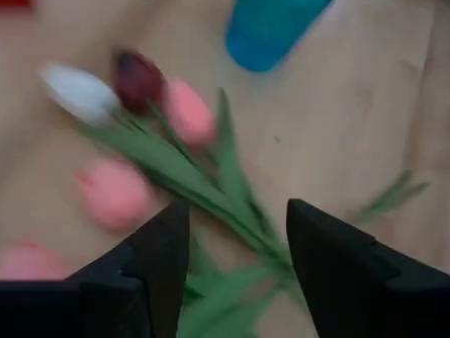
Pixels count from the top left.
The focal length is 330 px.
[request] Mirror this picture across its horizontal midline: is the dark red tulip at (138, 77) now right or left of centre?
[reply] left
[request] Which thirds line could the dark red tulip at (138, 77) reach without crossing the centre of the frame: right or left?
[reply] left
